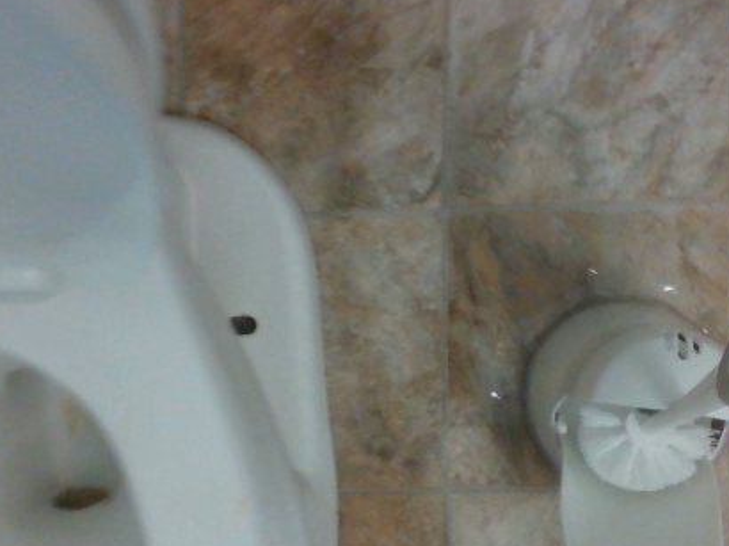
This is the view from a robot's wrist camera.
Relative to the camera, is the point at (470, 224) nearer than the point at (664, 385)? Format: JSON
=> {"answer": false}
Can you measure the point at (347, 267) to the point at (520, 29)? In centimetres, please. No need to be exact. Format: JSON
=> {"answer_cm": 20}
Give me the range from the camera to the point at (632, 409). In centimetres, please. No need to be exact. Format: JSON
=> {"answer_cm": 60}
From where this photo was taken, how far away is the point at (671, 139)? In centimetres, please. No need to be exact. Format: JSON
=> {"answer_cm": 74}
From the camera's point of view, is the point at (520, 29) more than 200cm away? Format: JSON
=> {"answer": false}
